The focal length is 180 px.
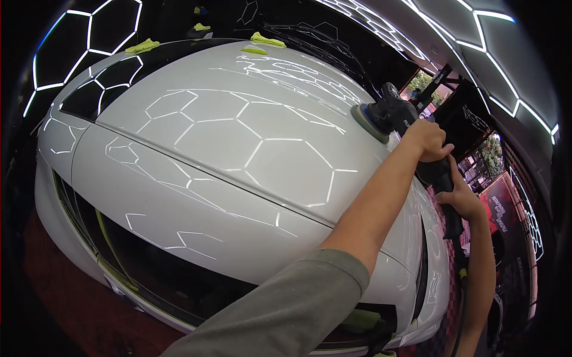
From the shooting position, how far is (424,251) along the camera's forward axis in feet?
3.006

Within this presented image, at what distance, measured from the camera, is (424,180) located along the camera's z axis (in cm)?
31.3

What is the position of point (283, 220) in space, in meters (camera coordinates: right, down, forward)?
(-0.002, 0.051, 0.269)

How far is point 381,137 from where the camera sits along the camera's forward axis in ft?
1.380

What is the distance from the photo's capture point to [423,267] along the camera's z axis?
809 mm

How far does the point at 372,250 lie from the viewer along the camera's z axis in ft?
0.500

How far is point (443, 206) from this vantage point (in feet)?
0.854

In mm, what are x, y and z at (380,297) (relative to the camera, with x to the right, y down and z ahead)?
(176, 208, 258)

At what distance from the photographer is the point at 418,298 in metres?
0.658

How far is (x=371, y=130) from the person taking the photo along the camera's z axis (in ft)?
1.343

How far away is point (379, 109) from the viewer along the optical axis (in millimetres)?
393
